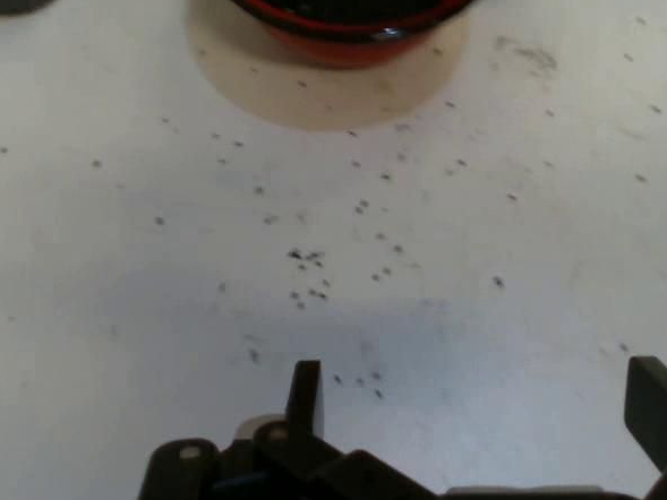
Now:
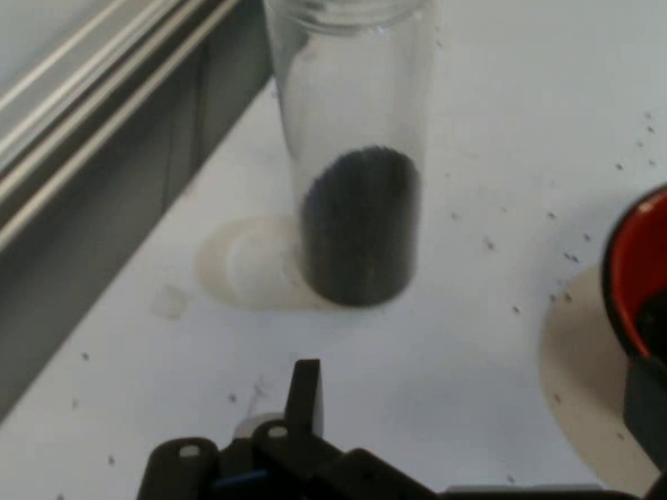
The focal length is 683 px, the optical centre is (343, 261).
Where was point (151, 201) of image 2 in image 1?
out of view
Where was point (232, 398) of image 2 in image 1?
out of view
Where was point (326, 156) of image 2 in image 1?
out of view
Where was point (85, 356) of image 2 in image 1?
out of view
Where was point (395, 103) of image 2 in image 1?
out of view
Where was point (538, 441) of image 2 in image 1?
[193, 87]
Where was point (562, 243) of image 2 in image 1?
out of view
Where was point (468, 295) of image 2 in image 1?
out of view
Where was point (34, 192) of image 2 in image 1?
out of view
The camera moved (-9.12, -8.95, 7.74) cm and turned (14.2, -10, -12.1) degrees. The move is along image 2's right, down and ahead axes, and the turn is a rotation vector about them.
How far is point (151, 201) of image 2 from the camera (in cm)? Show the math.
In image 1: out of view, so can't triangulate
Estimated depth ≈ 76.2 cm
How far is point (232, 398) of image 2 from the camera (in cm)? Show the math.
In image 1: out of view, so can't triangulate
Estimated depth ≈ 33.4 cm
